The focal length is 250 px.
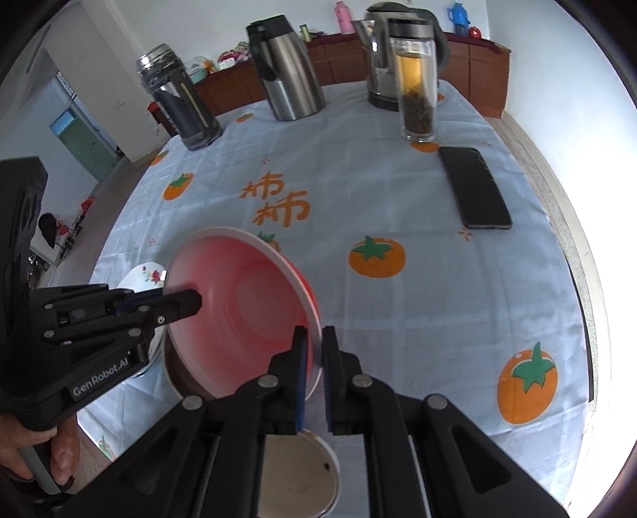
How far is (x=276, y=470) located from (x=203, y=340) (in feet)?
0.521

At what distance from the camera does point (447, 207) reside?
0.271 metres

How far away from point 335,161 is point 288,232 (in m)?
0.151

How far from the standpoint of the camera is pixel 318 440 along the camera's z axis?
16.0cm

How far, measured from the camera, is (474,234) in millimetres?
245

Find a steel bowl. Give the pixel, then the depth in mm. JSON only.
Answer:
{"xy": [179, 375], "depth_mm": 207}

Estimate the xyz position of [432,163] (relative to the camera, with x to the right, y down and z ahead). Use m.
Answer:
(0.185, -0.167, 0.312)

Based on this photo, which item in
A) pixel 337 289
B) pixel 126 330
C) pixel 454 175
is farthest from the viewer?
pixel 454 175

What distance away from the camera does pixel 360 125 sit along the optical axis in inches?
15.87

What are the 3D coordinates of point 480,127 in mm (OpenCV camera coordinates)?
(333, -287, 330)

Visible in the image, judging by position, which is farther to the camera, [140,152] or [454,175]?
[140,152]

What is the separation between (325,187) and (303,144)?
142mm

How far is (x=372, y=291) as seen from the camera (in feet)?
0.823

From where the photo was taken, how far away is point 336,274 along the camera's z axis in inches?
10.68

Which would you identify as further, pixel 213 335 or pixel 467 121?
pixel 467 121

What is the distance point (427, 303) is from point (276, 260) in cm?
17.8

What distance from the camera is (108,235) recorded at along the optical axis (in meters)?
2.351

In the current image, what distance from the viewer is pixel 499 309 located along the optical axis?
0.199 m
